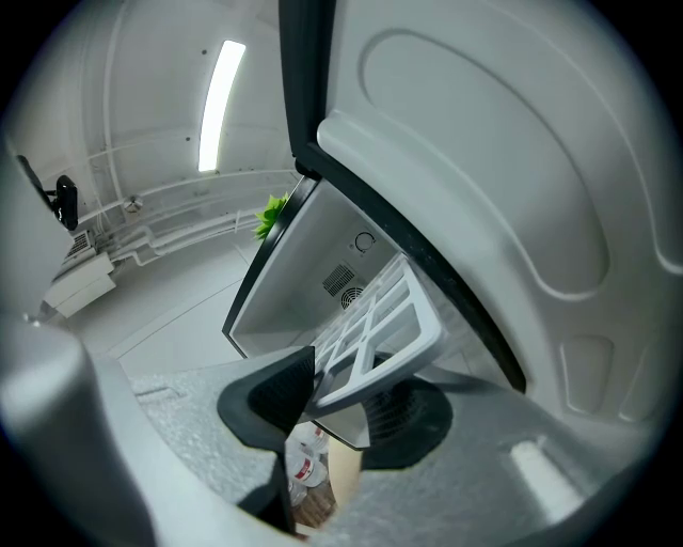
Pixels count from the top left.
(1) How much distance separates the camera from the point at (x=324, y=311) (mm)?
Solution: 378 millimetres
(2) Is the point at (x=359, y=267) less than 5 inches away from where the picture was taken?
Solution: no
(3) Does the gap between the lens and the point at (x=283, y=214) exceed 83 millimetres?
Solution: yes
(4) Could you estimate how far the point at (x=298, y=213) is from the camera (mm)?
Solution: 164 millimetres
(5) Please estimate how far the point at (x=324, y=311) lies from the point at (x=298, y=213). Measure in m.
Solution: 0.266 metres
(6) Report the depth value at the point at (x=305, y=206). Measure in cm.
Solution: 16.2 centimetres
